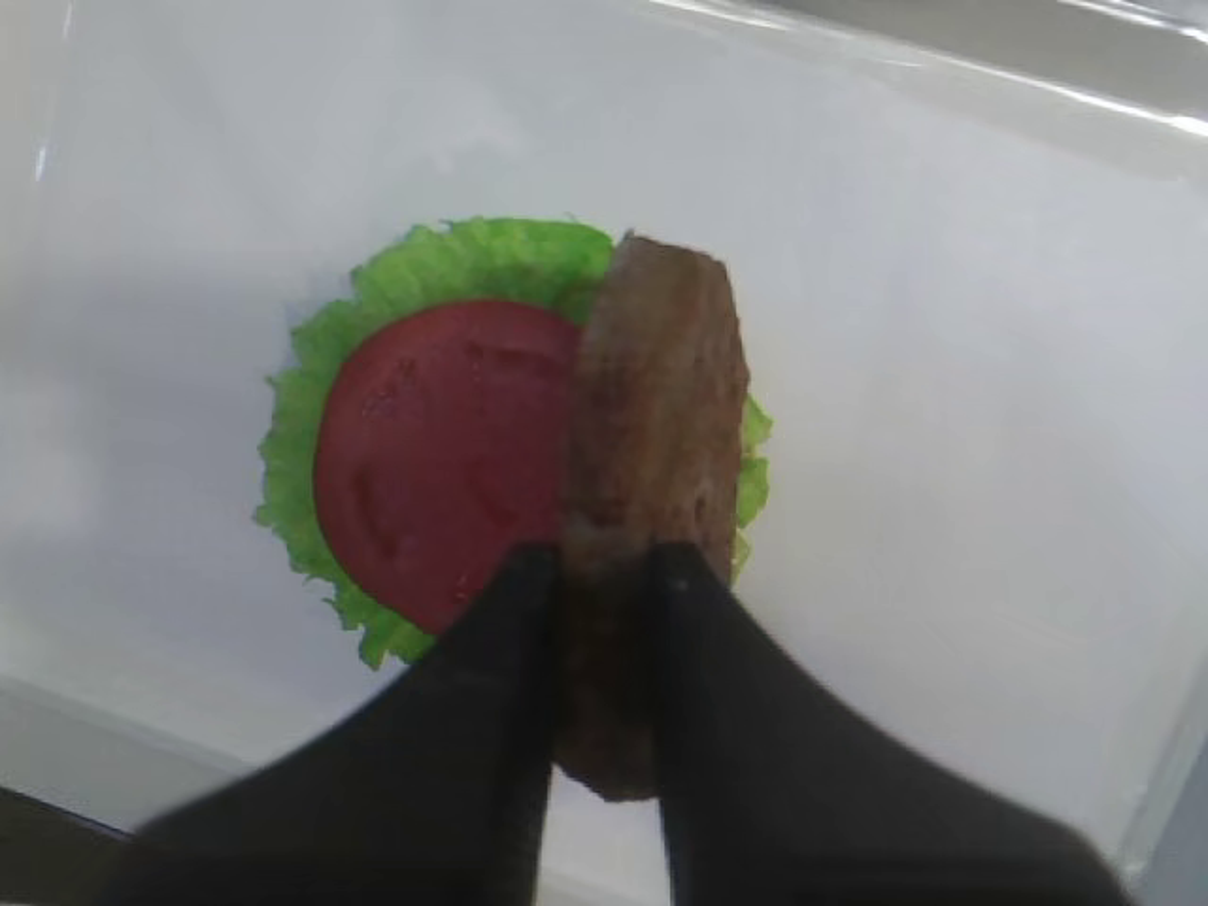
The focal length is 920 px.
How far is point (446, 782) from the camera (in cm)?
6.3
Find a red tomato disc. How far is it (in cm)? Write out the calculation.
Location: (438, 457)
Edges: (422, 628), (456, 303)
Size in the image = sqrt((456 - 422)^2 + (628 - 303)^2) = 327 px
True size: about 7.9 cm
Depth = focal length * true size / size in the image = 920 * 7.9 / 327 = 22.2 cm
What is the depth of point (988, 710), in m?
0.232
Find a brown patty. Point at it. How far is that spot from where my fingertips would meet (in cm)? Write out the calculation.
Where the fingertips would meet: at (605, 613), depth: about 12.2 cm
Brown patty: at (661, 369), depth: about 11.9 cm
Ahead = object depth - fingertip depth = 11.9 - 12.2 = -0.3 cm
Right of the fingertips: about 0.7 cm
Down from the fingertips: about -3.2 cm
Distance = sqrt(ahead^2 + right^2 + down^2) = sqrt((-0.3)^2 + 0.7^2 + (-3.2)^2) = 3.3 cm
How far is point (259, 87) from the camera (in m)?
0.231
